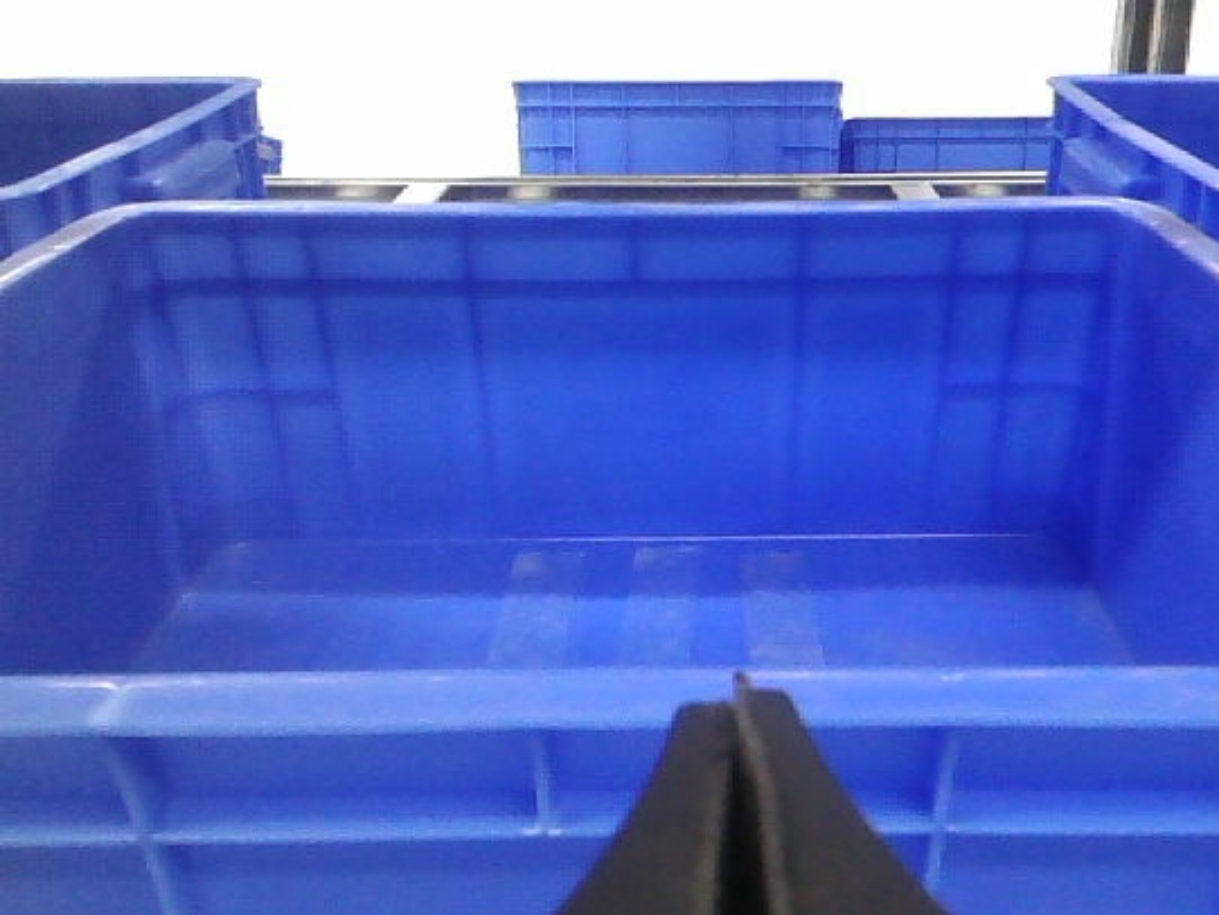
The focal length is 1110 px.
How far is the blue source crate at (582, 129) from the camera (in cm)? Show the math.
Actual size ≈ 42.6 cm
Edge pixels: (519, 127), (839, 127)
Apparent size = 839 - 519 = 320 px
Distance from the camera = focal length * actual size / apparent size = 1110 * 42.6 / 320 = 147.8 cm
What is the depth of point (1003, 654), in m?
0.46
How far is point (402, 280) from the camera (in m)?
0.46
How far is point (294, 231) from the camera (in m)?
0.45
